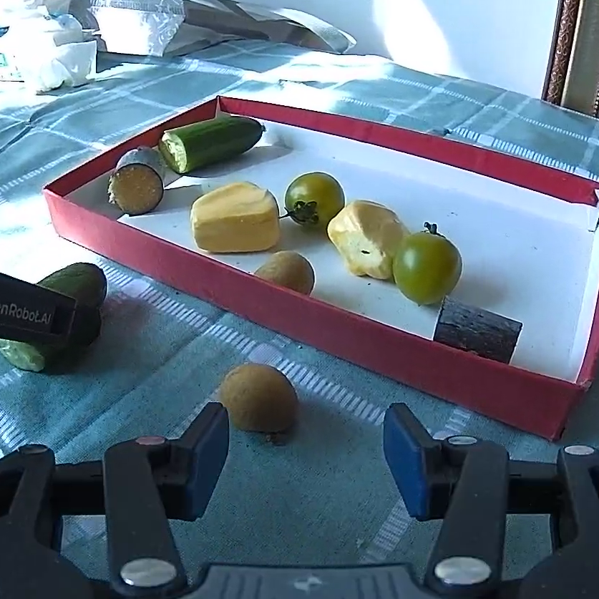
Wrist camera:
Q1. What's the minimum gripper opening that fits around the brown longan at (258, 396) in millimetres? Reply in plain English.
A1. About 33 millimetres, judging by the image.

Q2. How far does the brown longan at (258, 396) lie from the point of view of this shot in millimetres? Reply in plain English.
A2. Somewhere near 200 millimetres.

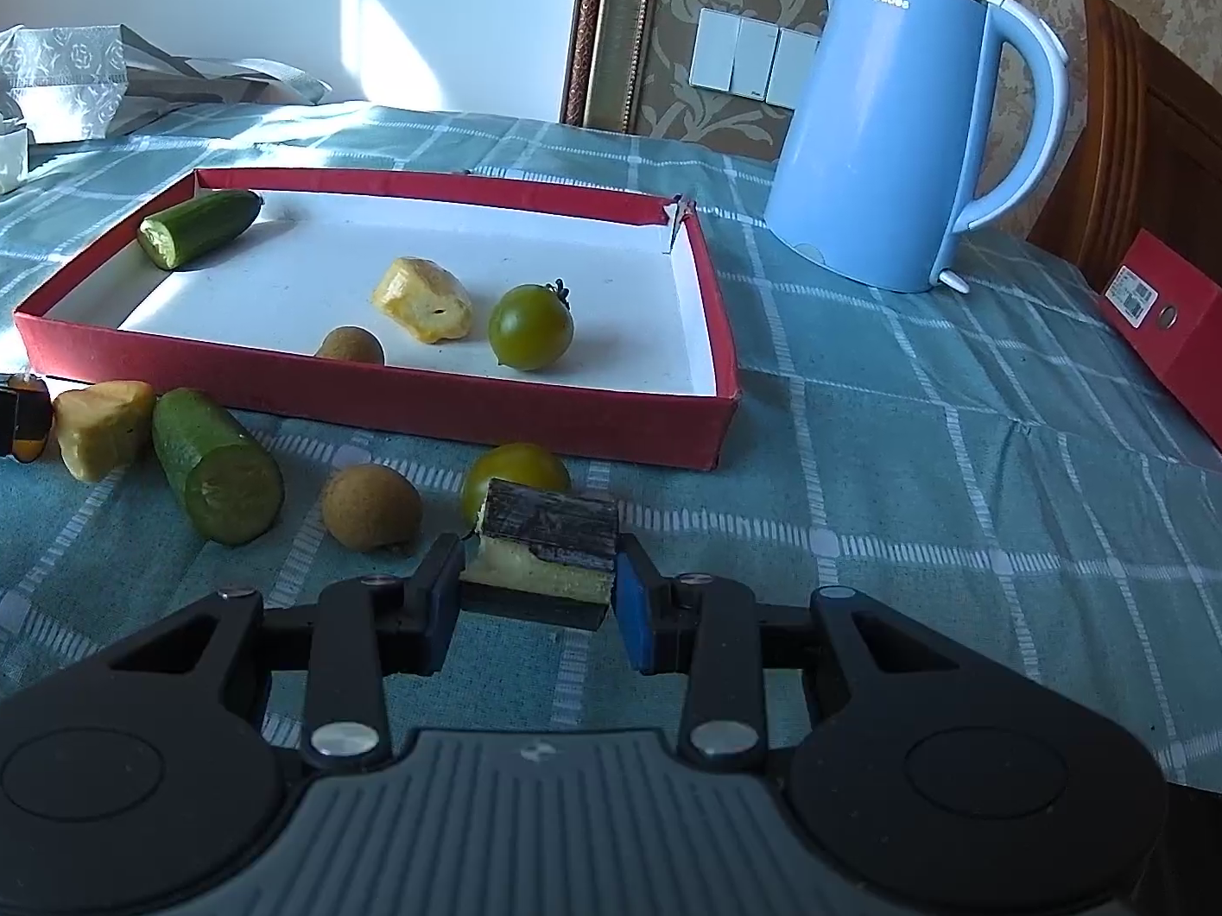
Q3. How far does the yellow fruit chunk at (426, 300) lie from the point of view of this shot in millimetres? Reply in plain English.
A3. Somewhere near 276 millimetres.

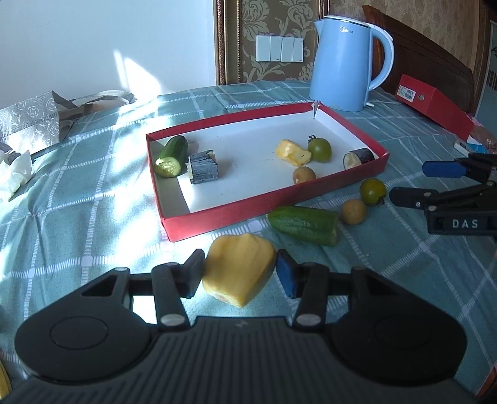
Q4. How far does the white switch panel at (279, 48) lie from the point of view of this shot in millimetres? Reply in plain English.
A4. Somewhere near 636 millimetres.

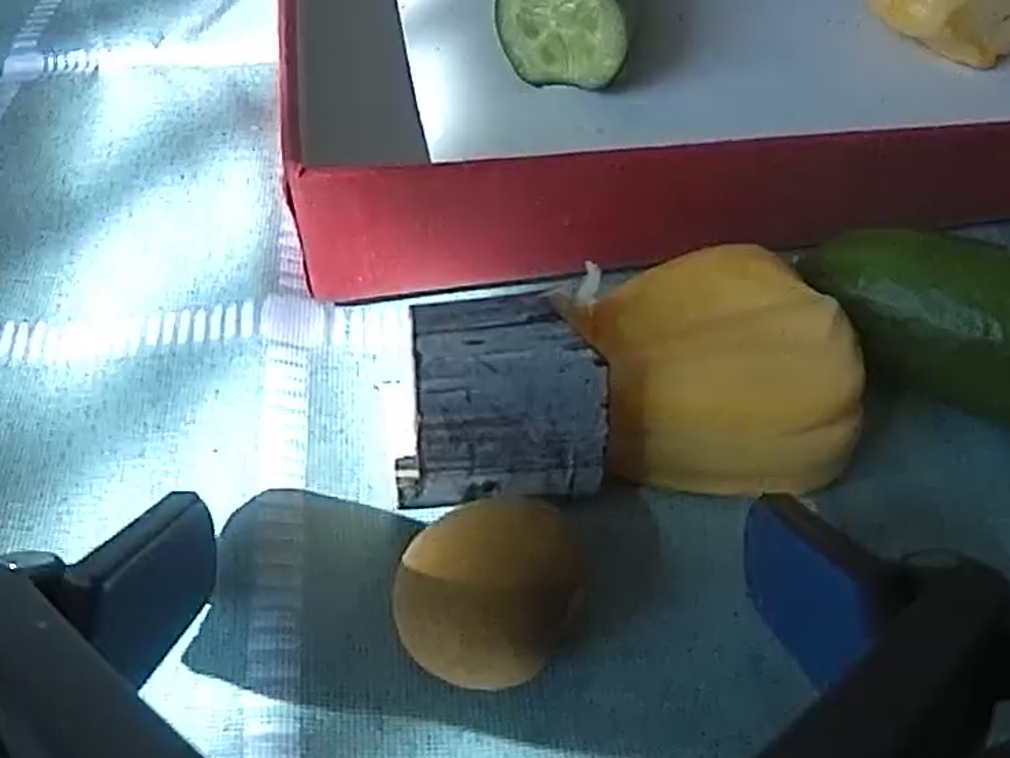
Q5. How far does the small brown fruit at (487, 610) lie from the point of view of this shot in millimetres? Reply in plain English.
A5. Somewhere near 142 millimetres.

